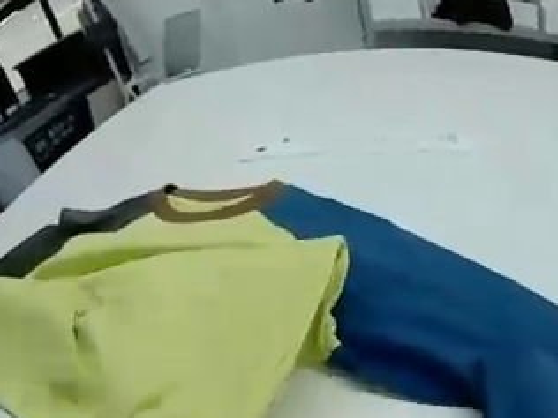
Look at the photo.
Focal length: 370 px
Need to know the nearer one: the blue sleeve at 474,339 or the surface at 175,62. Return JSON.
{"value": "blue sleeve at 474,339"}
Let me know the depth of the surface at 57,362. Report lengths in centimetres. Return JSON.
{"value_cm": 16.9}
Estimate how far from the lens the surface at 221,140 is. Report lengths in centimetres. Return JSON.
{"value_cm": 51.4}
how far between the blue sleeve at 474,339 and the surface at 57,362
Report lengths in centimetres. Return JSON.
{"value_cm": 23.9}
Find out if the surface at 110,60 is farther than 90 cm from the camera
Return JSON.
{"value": true}
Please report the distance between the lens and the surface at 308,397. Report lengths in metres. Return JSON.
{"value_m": 0.180}
